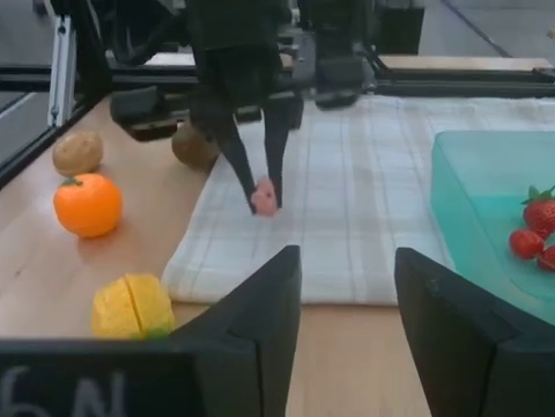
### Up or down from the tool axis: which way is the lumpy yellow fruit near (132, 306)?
The gripper should go down.

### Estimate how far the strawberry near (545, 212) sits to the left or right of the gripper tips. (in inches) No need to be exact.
Close to 7 in right.

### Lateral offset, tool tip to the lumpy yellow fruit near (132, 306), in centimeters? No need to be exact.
About 12 cm left.

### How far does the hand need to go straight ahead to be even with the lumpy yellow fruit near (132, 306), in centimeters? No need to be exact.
I'd say 10 cm.

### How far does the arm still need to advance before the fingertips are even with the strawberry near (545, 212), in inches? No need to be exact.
Looks like 8 in.

